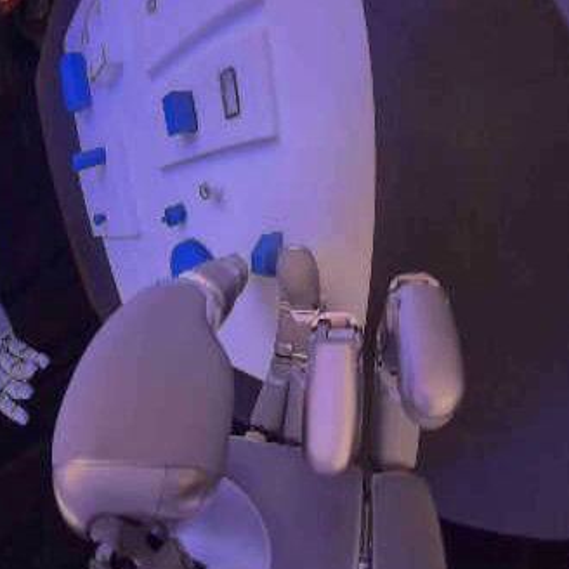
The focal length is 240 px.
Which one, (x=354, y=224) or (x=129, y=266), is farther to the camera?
(x=129, y=266)

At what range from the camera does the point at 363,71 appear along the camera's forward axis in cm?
9.6

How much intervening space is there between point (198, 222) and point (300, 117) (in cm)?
10.9

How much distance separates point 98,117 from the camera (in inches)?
7.79

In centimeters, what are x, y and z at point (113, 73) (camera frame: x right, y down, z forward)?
(-15.8, -17.4, 15.6)

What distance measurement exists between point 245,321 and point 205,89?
0.147 m

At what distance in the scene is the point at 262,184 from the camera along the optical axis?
144 mm

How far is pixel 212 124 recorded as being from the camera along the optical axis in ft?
0.442

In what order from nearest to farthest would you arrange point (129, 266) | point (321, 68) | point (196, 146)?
1. point (321, 68)
2. point (196, 146)
3. point (129, 266)

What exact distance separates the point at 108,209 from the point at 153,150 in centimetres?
12.8

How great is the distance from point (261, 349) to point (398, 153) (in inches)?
6.17

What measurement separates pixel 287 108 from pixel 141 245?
21.4cm

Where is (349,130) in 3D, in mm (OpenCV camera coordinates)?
(35, -62, 110)

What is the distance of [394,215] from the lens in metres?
0.116

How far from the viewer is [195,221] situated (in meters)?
0.184

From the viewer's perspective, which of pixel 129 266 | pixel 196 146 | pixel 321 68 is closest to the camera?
pixel 321 68

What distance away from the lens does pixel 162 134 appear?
15.8 cm

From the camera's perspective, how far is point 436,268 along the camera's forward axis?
0.374ft

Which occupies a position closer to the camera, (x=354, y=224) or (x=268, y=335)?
(x=354, y=224)

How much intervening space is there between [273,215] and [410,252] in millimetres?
83

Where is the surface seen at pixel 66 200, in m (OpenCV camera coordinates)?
(-0.471, -0.163, 0.361)

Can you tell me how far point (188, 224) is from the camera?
7.48 inches
